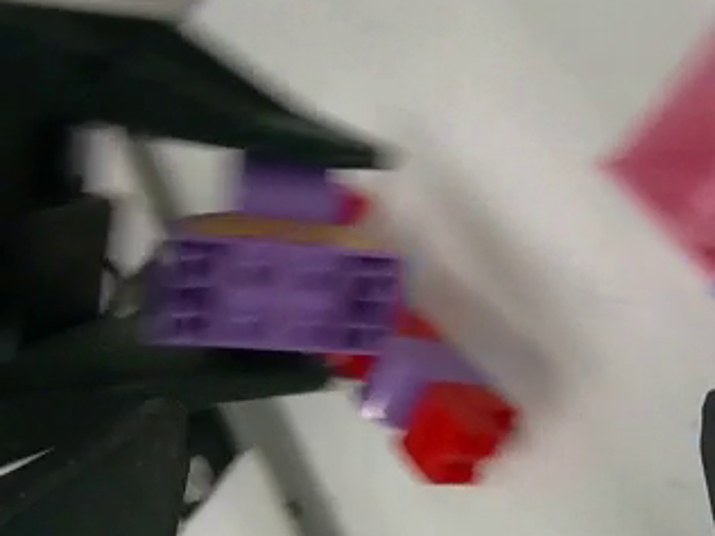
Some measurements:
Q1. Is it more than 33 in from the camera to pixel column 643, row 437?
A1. No.

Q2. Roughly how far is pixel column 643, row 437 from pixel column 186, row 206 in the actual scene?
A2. Roughly 16 in in a straight line.

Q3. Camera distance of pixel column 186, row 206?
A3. 27 in.

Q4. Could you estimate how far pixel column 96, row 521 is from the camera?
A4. 5 in or so.

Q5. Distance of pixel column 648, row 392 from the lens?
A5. Depth: 15 in.

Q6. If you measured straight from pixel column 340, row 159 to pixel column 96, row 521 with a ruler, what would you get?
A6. Looks like 6 in.

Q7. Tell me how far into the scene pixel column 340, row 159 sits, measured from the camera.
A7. That's 10 in.

